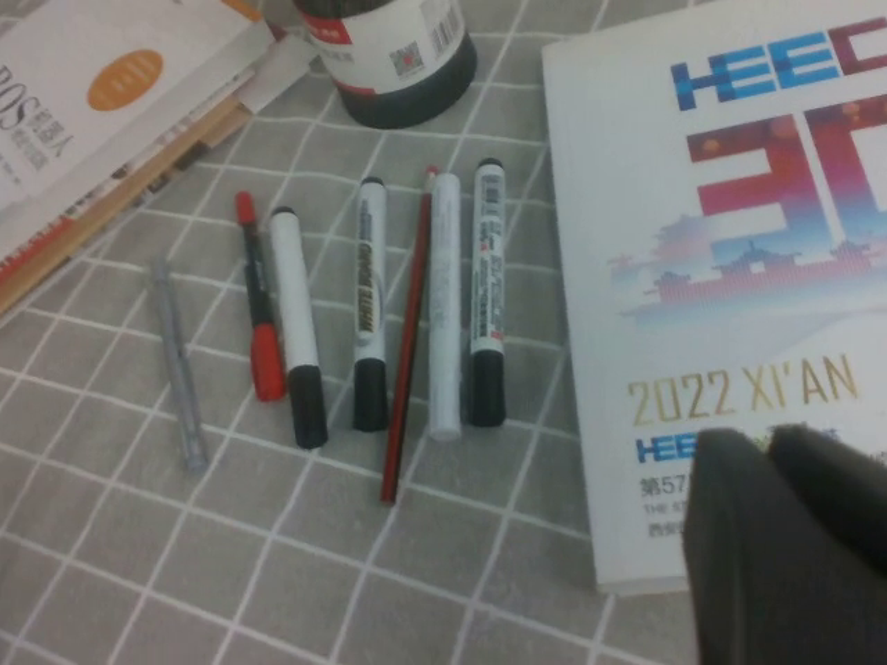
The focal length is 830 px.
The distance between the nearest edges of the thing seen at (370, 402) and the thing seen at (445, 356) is 21 mm.
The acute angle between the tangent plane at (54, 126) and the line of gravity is 86°.
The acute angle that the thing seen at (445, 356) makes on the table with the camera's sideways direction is 90°.
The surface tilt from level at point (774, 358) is 4°.
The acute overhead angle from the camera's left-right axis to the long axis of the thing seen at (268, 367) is 77°.
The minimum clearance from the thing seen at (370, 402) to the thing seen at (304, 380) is 12 mm.
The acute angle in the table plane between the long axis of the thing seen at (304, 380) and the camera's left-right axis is 79°.
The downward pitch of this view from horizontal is 55°.
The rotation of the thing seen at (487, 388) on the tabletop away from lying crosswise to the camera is 88°.
